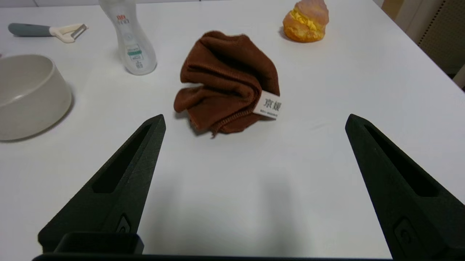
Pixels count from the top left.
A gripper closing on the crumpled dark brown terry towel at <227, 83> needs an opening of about 11.5cm.
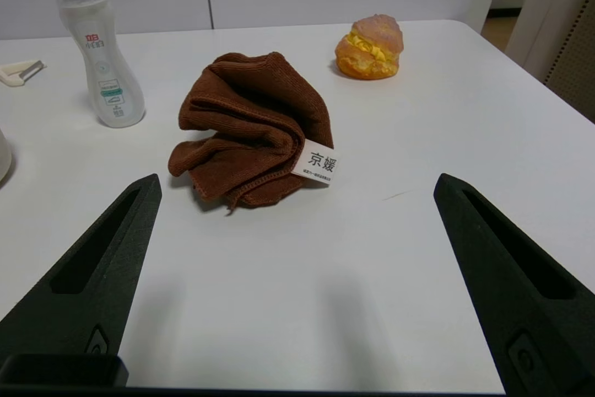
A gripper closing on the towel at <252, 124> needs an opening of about 9.0cm.
